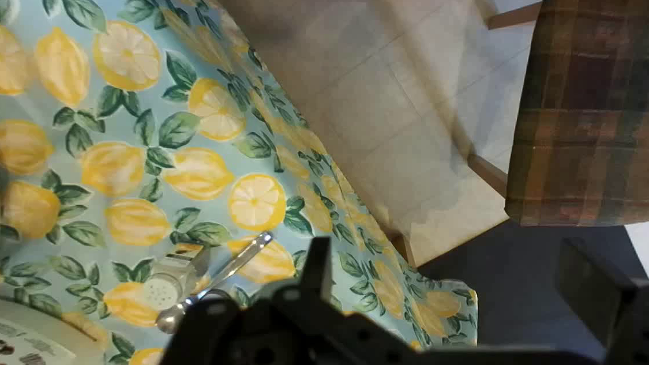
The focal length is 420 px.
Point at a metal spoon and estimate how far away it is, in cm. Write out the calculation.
Position in the image: (167, 318)
Edges: (159, 329), (261, 232)
Apparent span = √((261 - 159)² + (329 - 232)²) = 141 px
Physical span ≈ 19.5 cm
Depth = focal length · physical span / apparent span = 420 · 19.5 / 141 = 58.1 cm
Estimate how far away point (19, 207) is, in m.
0.535
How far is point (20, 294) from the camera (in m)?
0.580
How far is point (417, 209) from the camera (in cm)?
134.5
